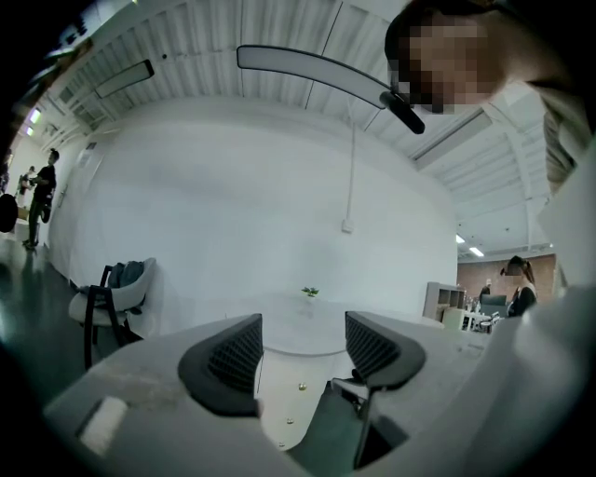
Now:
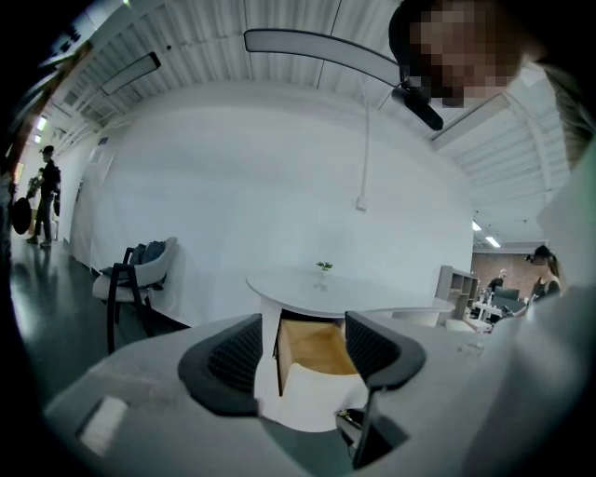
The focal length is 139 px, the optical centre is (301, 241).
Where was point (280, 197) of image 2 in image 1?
[264, 219]
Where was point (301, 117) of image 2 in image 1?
[288, 138]
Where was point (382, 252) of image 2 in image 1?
[368, 273]
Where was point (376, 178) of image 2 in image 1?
[361, 200]
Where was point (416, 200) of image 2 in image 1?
[401, 220]
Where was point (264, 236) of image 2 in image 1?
[247, 260]
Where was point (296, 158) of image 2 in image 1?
[281, 180]
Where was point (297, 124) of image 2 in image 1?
[283, 145]
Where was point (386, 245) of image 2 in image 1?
[371, 266]
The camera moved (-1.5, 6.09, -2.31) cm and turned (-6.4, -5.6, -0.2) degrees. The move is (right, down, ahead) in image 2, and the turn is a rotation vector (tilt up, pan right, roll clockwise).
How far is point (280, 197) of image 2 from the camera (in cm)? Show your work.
Same point in image 1: (264, 219)
Lens distortion: small
Corrected for the turn = (264, 219) rotated by (6.4, 5.6, 0.2) degrees = (278, 203)
Disparity in y = 203 − 197 = 6 px, too small to triangulate
Depth ≈ 94.2 cm
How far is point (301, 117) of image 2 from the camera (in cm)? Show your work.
Same point in image 1: (288, 138)
Lens distortion: too large to triangulate
Depth ≈ 97.8 cm
